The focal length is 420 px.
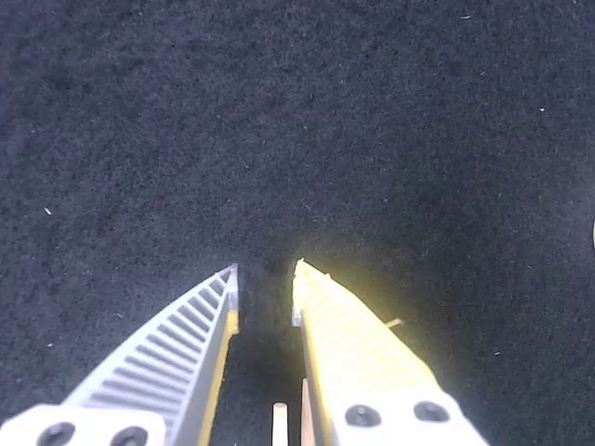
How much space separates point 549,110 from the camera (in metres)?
0.17

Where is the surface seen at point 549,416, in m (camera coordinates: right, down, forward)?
(0.101, 0.077, 0.162)

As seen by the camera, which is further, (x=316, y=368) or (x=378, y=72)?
(x=378, y=72)

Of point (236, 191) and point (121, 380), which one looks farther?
point (236, 191)

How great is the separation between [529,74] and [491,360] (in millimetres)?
112

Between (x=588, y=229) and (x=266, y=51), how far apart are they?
0.470ft

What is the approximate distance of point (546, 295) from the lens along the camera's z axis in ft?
0.54

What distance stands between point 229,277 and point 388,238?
6.2 centimetres

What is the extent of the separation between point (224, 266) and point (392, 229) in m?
0.06

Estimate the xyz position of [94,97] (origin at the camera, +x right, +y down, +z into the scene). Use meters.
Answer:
(-0.063, -0.040, 0.140)

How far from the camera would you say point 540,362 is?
162 millimetres

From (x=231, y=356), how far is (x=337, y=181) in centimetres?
7.1

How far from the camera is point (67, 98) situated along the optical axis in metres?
0.14

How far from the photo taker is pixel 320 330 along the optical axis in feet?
0.33

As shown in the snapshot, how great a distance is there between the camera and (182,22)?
14.5cm

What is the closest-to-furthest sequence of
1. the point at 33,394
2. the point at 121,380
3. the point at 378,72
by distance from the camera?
the point at 121,380
the point at 33,394
the point at 378,72

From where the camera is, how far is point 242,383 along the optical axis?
0.469ft

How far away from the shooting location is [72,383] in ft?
0.44

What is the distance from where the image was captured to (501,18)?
16.6 cm

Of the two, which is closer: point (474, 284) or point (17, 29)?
point (17, 29)

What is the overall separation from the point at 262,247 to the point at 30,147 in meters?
0.08

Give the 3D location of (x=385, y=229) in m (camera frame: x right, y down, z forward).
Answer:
(0.036, 0.004, 0.154)

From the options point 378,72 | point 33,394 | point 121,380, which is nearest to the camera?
point 121,380
